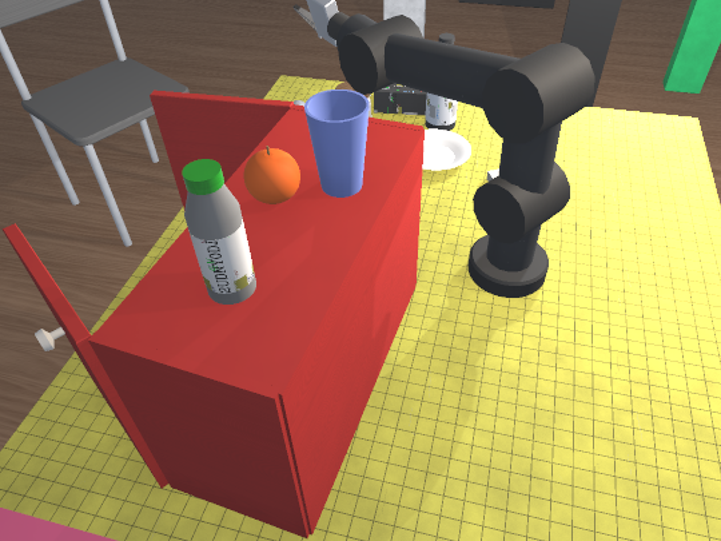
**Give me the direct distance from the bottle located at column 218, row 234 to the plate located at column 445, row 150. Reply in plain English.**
Around 80.4cm.

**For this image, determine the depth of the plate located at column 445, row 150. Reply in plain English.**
Somewhere near 120.2cm.

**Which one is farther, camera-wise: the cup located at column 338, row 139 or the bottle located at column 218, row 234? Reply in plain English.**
The cup is the more distant one.

